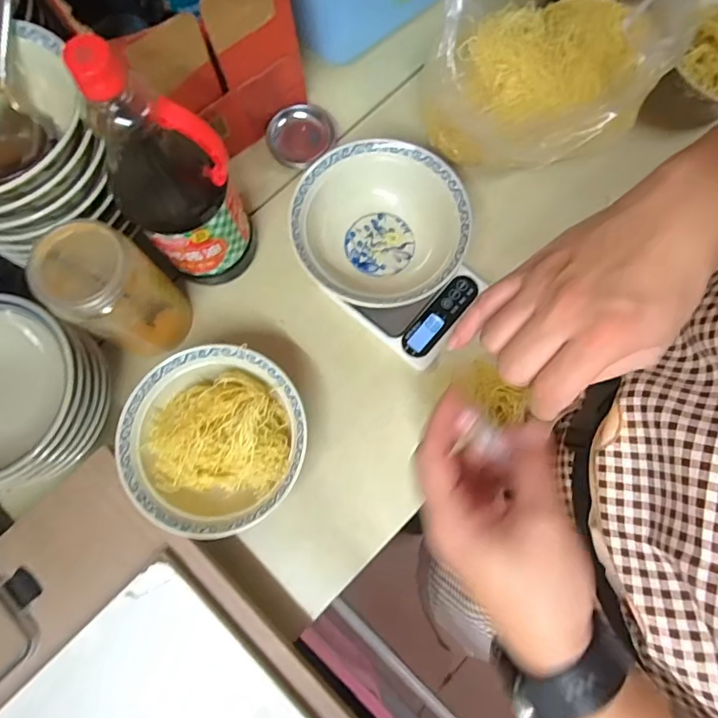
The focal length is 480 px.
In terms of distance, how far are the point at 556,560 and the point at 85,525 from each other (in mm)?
437

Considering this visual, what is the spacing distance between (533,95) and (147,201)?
1.351 feet

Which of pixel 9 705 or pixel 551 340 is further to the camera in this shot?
pixel 9 705

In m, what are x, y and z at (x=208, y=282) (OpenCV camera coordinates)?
(-0.183, -0.093, 0.590)

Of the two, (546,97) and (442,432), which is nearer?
(442,432)

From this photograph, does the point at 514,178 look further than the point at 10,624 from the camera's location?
Yes

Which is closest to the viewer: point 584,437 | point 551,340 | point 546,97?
point 551,340

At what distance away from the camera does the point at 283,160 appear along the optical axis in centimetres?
61.3

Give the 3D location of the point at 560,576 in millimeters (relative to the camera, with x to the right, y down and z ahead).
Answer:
(100, 108, 239)

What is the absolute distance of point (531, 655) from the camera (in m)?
0.246

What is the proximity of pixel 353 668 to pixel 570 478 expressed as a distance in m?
1.015

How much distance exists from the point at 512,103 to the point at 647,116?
0.249m

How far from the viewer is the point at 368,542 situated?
548 mm

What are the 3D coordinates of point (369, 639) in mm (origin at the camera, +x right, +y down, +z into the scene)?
(27, 690, 1193)

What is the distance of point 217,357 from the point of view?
1.670 feet

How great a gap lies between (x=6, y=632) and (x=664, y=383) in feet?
1.911

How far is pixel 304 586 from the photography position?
523 mm

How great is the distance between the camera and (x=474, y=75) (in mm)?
555

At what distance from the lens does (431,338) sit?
0.560 metres

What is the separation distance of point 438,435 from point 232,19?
0.468m

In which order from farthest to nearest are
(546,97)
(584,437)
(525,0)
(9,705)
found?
(525,0) → (546,97) → (9,705) → (584,437)

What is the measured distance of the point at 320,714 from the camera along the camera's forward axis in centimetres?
44.3

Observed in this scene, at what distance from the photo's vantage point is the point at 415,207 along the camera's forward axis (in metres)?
0.542
